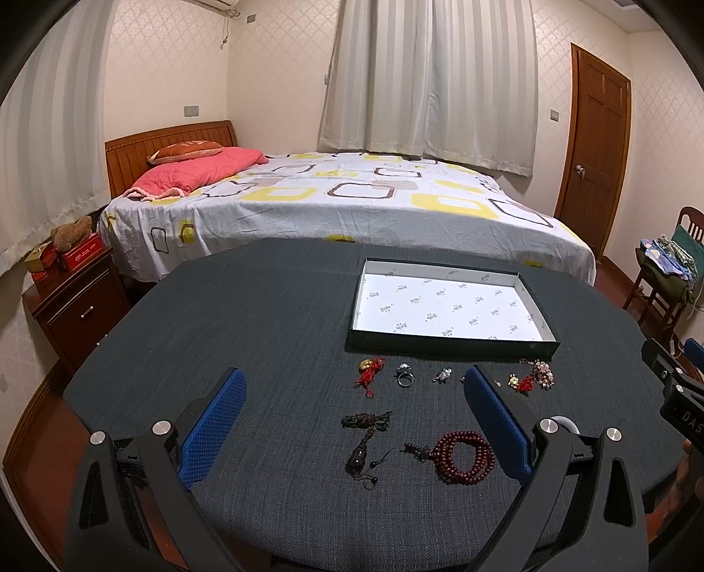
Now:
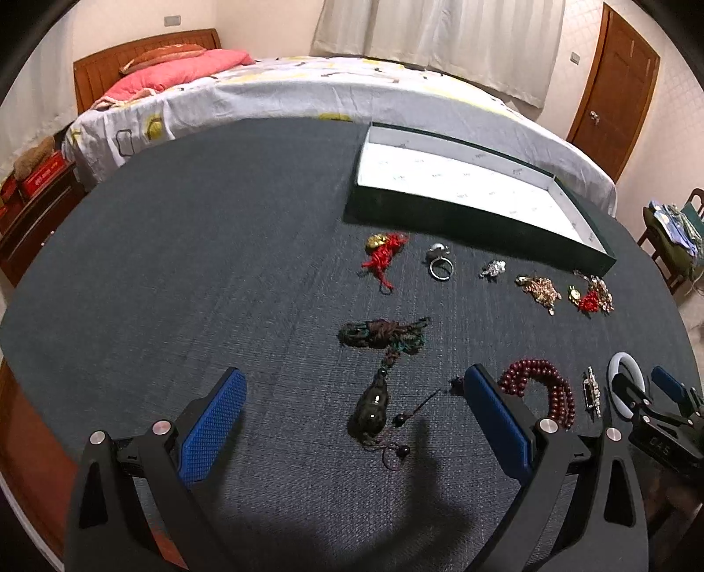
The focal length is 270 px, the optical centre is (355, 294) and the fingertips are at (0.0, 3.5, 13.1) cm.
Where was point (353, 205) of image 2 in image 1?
[350, 340]
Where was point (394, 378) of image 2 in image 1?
[371, 444]
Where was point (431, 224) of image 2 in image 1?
[403, 348]
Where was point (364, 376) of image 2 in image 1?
[355, 443]
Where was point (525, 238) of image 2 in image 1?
[474, 349]
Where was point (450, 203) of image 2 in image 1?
[416, 336]
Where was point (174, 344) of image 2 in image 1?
[246, 426]
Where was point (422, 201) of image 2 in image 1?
[396, 337]
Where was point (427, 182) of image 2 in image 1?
[406, 309]
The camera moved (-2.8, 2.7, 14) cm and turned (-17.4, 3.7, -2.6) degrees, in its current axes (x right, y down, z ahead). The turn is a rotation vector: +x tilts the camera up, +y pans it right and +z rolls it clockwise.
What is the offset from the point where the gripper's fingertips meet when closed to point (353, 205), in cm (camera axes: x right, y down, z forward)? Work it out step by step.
In image 1: (350, 340)
Lens distortion: small
Corrected for the turn = (350, 340) rotated by (17.4, -3.7, 2.6) degrees = (332, 257)
Shift in y = 257 - 205 = 52 px
Pixels from centre = 257 - 294 = -37 px
Depth = (focal length * move down - pixels from centre * move ahead) / shift = (270 * 2.7 - (-37) * 14) / 52 = (729 - (-518)) / 52 = 1247 / 52 = 24.0 cm
Right of the camera ~ -0.2 cm
Down from the camera ~ -8.2 cm
From the fingertips = (right, down, depth) - fingertips = (-0.2, -8.2, 24.0) - (0.0, 3.5, 13.1) = (-0.2, -11.7, 10.9) cm
Between the fingers? no
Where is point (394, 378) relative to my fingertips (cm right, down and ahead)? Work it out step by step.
In image 1: (371, 444)
Lens distortion: large, but it mostly cancels out here
Corrected for the turn = (371, 444) rotated by (17.4, -3.7, 2.6) degrees = (348, 350)
Shift in x = 348 - 394 = -46 px
Pixels from centre = 348 - 355 = -7 px
Depth = (focal length * move right - pixels from centre * move ahead) / shift = (270 * (-2.8) - (-7) * 14) / (-46) = (-756 - (-98)) / (-46) = -658 / (-46) = 14.3 cm
Right of the camera ~ 2.1 cm
Down from the camera ~ 4.6 cm
From the fingertips = (right, down, depth) - fingertips = (2.1, 4.6, 14.3) - (0.0, 3.5, 13.1) = (2.1, 1.1, 1.2) cm
Between the fingers? maybe
